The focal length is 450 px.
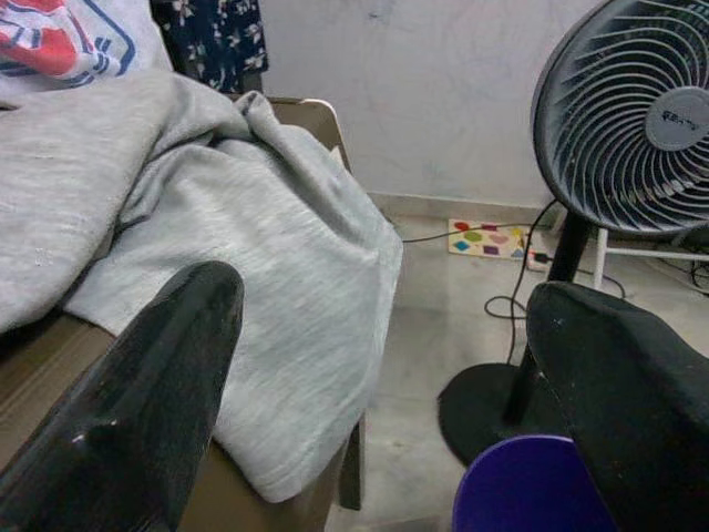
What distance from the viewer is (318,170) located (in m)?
0.241

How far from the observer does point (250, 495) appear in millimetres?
197

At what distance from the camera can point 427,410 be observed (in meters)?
0.963

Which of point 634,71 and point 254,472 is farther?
point 634,71

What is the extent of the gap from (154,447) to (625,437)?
0.227ft

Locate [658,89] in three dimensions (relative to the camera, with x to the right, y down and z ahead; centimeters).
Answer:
(29.8, -17.5, 44.4)

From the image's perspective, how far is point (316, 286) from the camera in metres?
0.203

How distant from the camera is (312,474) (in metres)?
0.206

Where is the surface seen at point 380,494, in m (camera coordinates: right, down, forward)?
(0.045, 0.422, 0.836)

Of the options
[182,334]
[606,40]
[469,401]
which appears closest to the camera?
[182,334]

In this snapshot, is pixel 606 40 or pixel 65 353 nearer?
pixel 65 353

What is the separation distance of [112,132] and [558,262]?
65.2cm

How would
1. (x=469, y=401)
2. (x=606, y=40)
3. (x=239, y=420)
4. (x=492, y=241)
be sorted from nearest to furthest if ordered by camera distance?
(x=239, y=420)
(x=606, y=40)
(x=469, y=401)
(x=492, y=241)

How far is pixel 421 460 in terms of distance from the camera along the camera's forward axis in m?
0.883

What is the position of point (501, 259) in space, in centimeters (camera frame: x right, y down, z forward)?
(43.7, -1.9, 136.4)

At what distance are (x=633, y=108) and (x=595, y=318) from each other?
47.8cm

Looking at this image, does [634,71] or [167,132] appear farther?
[634,71]

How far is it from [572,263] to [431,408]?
0.452m

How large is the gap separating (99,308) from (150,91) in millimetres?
106

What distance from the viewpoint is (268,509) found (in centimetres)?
21.1

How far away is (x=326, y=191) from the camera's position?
0.763ft

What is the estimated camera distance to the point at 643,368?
0.066 metres

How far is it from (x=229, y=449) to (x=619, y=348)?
0.503 feet
